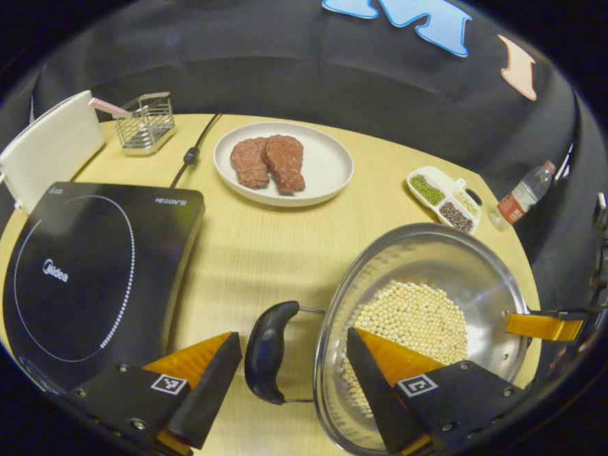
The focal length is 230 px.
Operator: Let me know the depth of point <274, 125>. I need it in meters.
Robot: 0.377
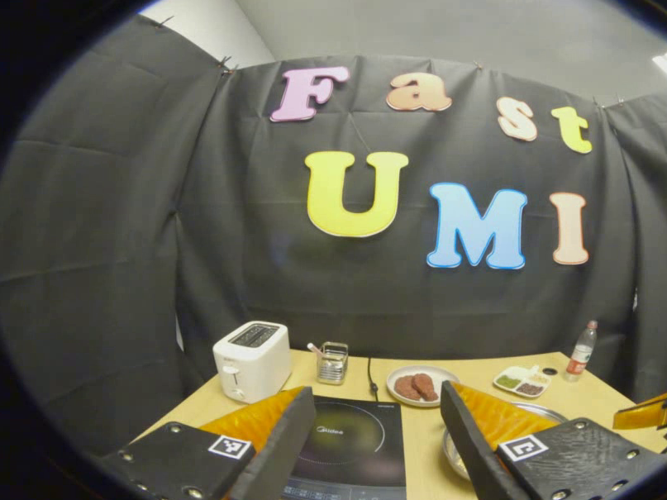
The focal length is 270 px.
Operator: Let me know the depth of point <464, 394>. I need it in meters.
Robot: 0.114
